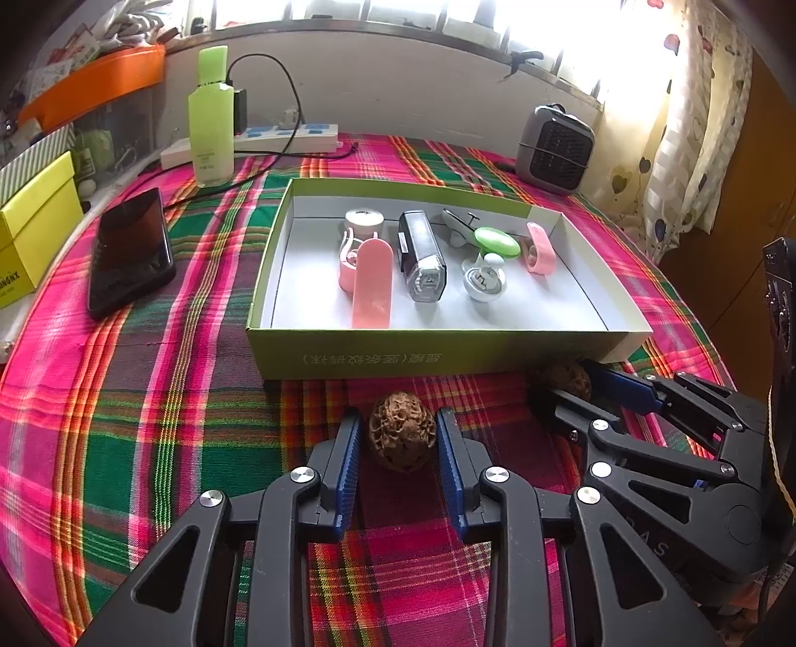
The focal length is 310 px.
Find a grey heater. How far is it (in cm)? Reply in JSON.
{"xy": [556, 142], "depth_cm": 33.4}
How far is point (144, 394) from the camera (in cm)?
11.3
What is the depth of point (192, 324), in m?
0.14
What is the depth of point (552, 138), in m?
0.33
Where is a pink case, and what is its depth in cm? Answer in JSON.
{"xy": [374, 255], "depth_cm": 14.1}
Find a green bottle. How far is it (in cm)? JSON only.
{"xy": [208, 124], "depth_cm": 19.8}
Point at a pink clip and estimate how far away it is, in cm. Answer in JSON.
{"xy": [537, 250], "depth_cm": 21.1}
